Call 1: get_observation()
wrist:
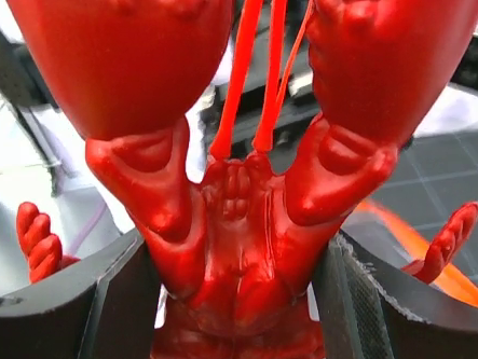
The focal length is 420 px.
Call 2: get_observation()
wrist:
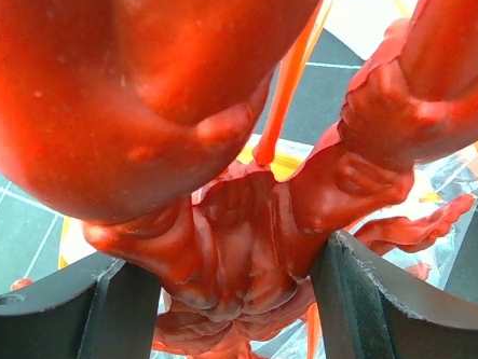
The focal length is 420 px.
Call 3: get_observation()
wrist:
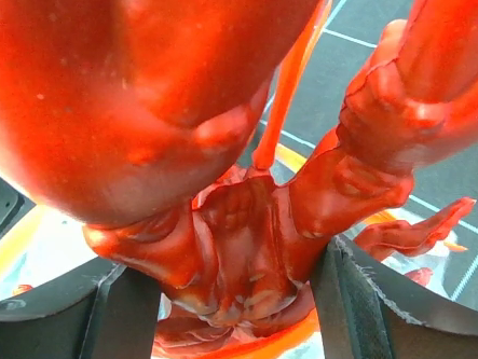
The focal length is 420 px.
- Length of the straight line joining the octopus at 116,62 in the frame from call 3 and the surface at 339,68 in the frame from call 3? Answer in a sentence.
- I get 34.8 centimeters.
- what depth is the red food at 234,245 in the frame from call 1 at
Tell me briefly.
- 11.9 centimeters.
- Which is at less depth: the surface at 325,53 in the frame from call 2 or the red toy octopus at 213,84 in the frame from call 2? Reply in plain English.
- Closer: the red toy octopus at 213,84 in the frame from call 2
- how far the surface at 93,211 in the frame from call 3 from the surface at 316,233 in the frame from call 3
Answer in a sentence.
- They're about 5.7 centimeters apart.
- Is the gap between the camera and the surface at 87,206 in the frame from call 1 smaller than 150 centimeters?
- yes
